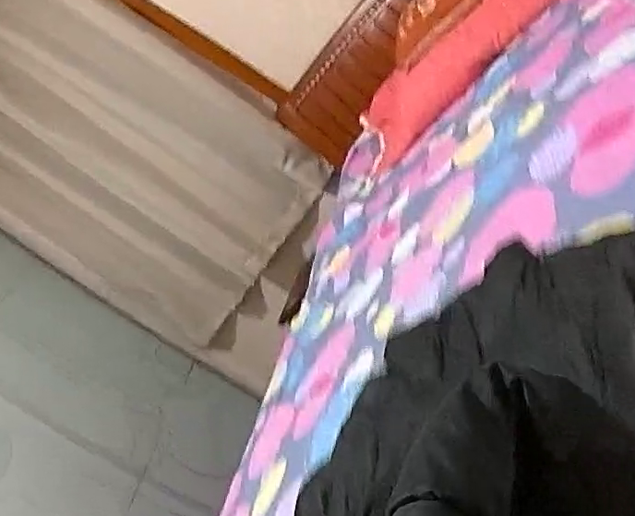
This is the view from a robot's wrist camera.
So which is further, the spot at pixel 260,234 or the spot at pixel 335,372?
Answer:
The farther one is the spot at pixel 260,234.
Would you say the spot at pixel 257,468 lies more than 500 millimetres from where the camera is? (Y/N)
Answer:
Y
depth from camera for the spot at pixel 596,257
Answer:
Roughly 368 millimetres from the viewpoint.
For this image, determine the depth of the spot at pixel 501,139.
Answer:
848 millimetres or so.
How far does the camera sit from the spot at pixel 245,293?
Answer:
Somewhere near 2502 millimetres.
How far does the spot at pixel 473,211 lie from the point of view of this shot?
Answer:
761 millimetres from the camera.
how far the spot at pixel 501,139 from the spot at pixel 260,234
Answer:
Looks like 1558 millimetres.
